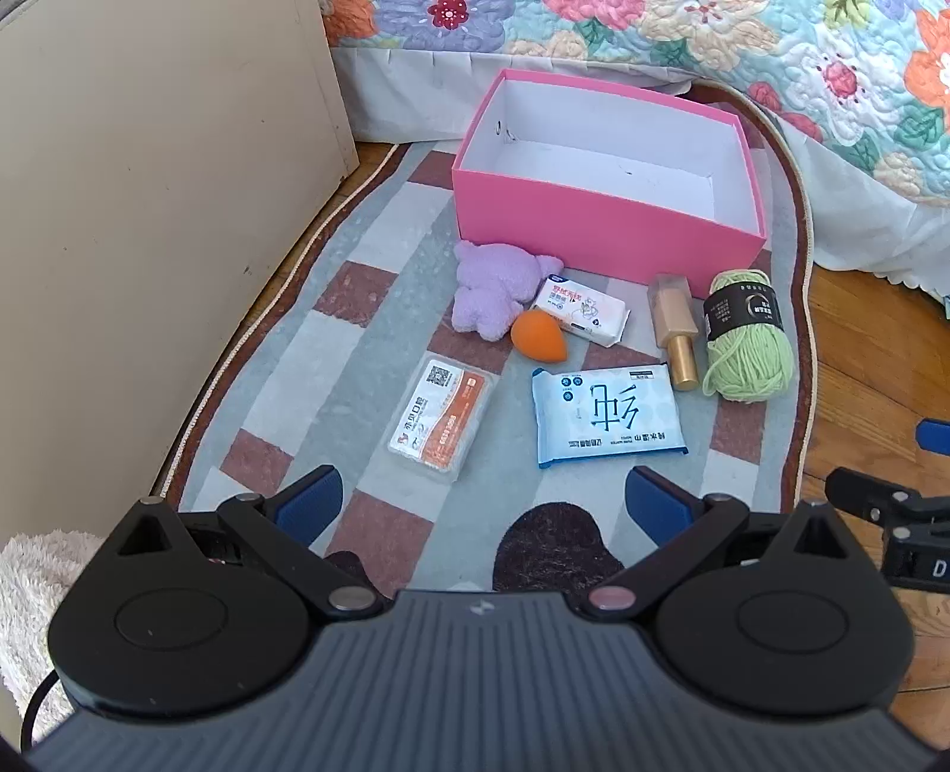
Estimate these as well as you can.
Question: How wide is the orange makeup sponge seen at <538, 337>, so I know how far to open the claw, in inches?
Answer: 2.0 inches

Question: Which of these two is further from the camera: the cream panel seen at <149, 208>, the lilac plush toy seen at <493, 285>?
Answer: the lilac plush toy

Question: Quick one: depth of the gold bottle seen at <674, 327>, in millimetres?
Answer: 368 millimetres

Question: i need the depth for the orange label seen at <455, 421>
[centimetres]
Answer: 33.5 centimetres

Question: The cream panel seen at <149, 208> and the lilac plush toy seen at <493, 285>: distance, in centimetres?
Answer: 30.3 centimetres

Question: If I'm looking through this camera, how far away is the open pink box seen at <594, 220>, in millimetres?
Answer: 362 millimetres

